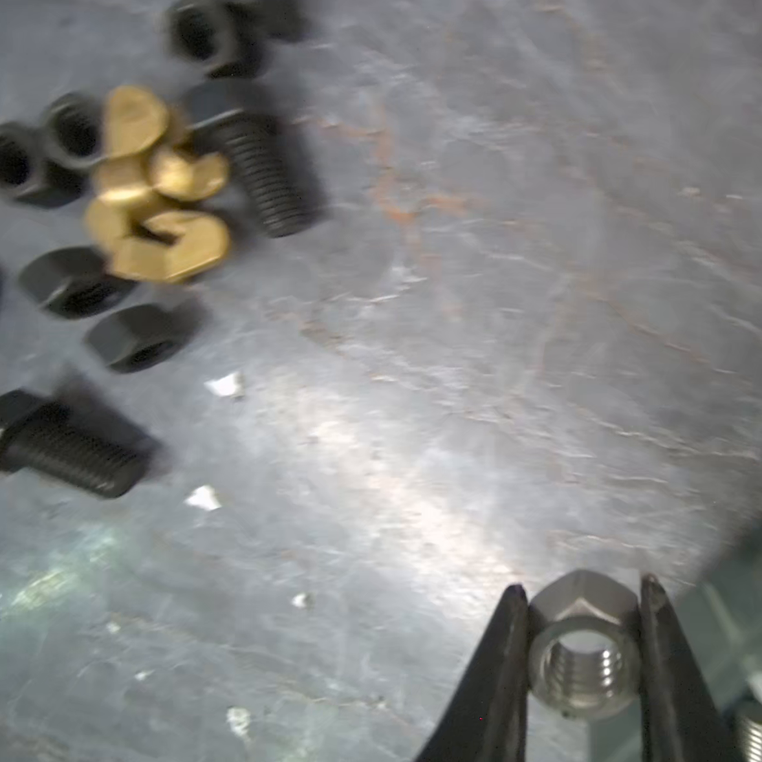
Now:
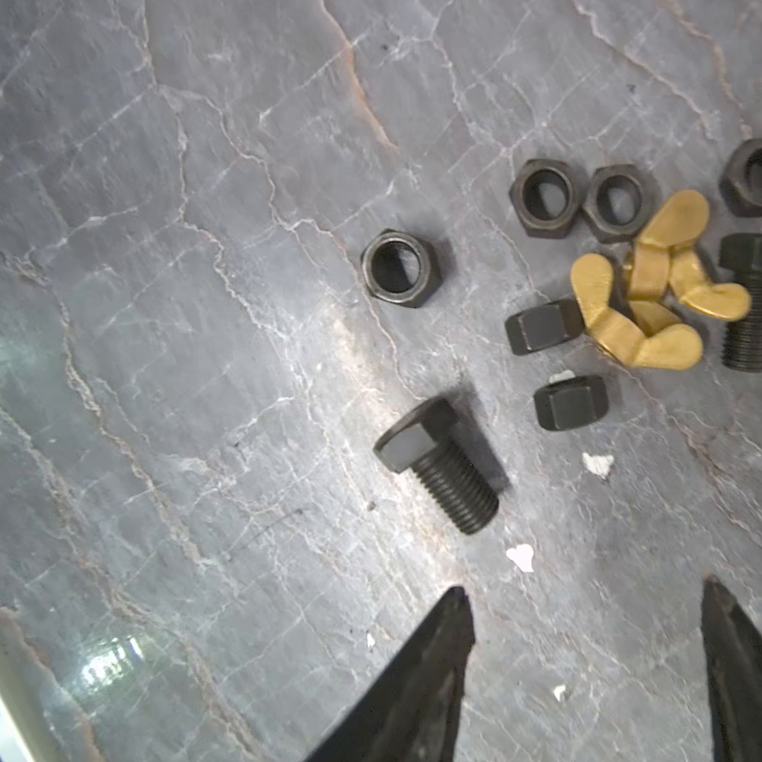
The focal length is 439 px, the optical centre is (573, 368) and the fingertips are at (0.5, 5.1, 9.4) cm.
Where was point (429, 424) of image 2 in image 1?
out of view
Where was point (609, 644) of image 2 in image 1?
[321, 540]
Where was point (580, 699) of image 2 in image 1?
[321, 599]
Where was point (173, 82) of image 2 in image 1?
out of view
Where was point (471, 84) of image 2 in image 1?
out of view
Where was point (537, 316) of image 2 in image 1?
[31, 274]
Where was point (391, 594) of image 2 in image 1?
[108, 581]
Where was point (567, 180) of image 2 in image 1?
[18, 136]
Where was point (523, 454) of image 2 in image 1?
[154, 408]
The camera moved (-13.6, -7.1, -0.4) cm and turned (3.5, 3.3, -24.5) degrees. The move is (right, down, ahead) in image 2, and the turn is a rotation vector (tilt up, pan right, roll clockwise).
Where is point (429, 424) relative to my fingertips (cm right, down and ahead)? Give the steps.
In image 1: out of view, so can't triangulate
Estimated depth: about 12.8 cm
Right of the camera = (x - centre x) * depth / focal length = (429 - 573) * 12.8 / 439 = -4.2 cm
Down from the camera = (y - centre y) * depth / focal length = (424 - 368) * 12.8 / 439 = 1.6 cm
Offset = (right, down, depth) - fingertips = (-4.2, 1.6, 12.8) - (0.5, 5.1, 9.4) = (-4.7, -3.5, 3.4) cm
Would the fingertips close on that exact spot? no
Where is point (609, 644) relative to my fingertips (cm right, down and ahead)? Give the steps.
In image 1: (321, 540)
Lens distortion: small
Corrected for the turn = (321, 540) rotated by (-3.5, -3.3, 24.5) degrees = (223, 444)
Parallax in x = 223 - 609 = -386 px
Pixels from centre = 223 - 573 = -350 px
Depth = (focal length * move right - pixels from centre * move ahead) / parallax = (439 * (-13.6) - (-350) * (-0.4)) / (-386) = (-5970.4 - 140) / (-386) = -6110.4 / (-386) = 15.8 cm
Right of the camera: about 1.3 cm
Down from the camera: about 9.3 cm
Offset = (right, down, depth) - fingertips = (1.3, 9.3, 15.8) - (0.5, 5.1, 9.4) = (0.8, 4.2, 6.4) cm
Would the fingertips close on that exact spot? no
